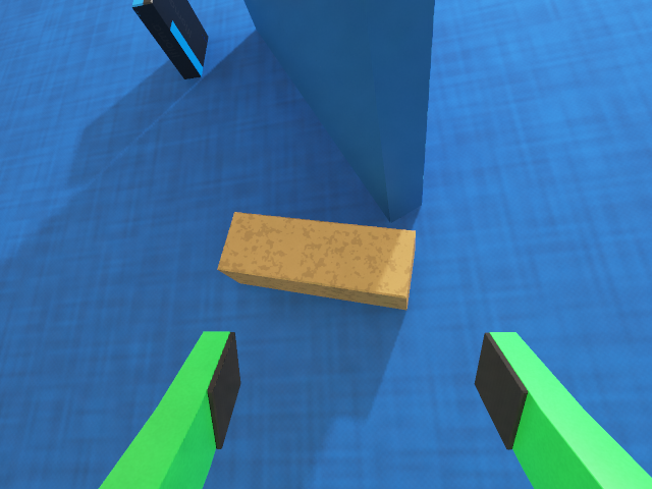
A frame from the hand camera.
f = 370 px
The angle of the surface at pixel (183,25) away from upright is 0 degrees.
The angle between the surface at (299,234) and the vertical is 90 degrees.
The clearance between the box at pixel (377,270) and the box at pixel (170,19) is 5.6 in.
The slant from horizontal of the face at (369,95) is 90 degrees.
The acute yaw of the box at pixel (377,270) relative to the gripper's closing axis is 12 degrees.
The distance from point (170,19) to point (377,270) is 8.6 in.
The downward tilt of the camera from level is 66 degrees.
